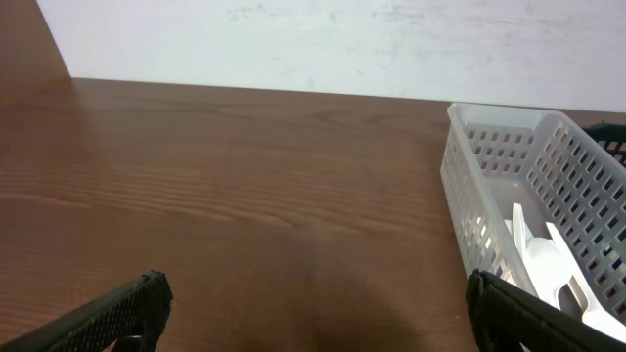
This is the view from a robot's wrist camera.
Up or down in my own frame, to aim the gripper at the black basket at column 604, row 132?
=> Down
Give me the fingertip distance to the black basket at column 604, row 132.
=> About 40.0 centimetres
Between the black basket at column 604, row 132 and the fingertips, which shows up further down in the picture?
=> The fingertips
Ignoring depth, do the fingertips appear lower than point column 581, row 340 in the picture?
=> No
